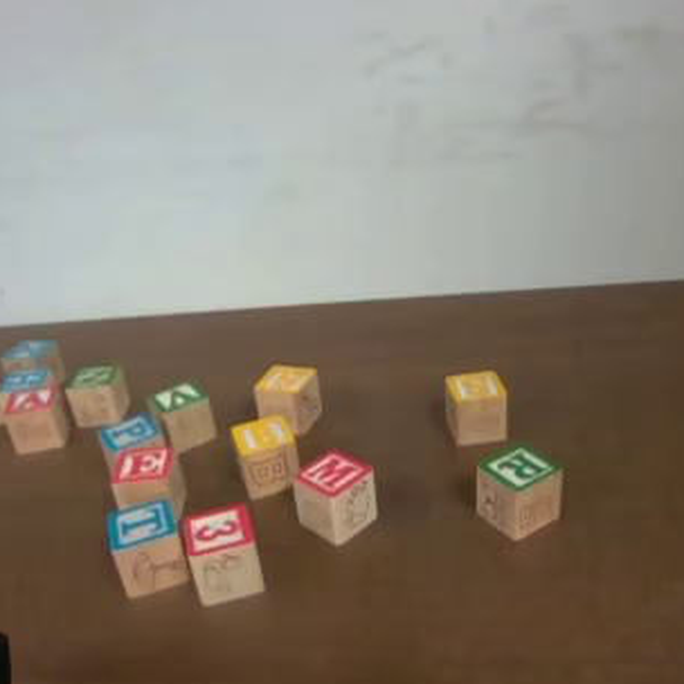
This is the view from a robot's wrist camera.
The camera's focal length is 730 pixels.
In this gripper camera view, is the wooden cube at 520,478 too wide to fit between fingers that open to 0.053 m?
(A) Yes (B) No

B

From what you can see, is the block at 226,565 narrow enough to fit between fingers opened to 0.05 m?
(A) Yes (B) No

A

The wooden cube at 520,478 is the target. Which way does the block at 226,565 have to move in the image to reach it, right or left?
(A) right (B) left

A

